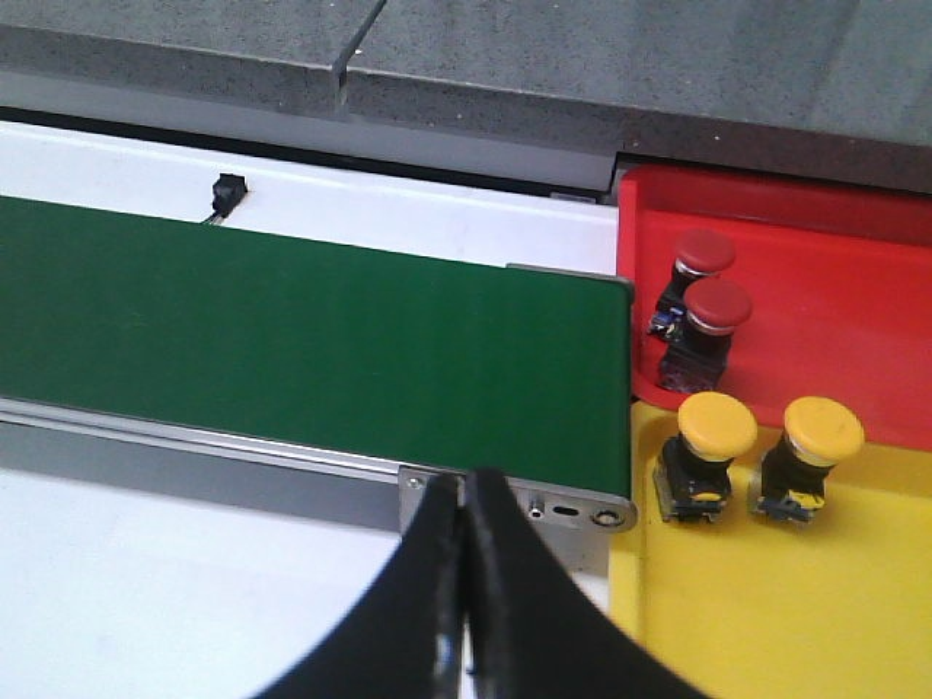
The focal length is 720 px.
What gripper opening do I need for the red button at (704, 251) (cm)? No need to be exact. Say it as you would aloud. Three centimetres
If I drew a straight line from the yellow tray at (759, 607) to the red tray at (833, 265), how long would it be (cm)? No need to be exact. Say it as you would aloud. Thirty centimetres
When you look at this picture and think about how far things are from the camera, which would you say is nearer, the yellow button at (717, 423) or the red button at (704, 251)? The yellow button
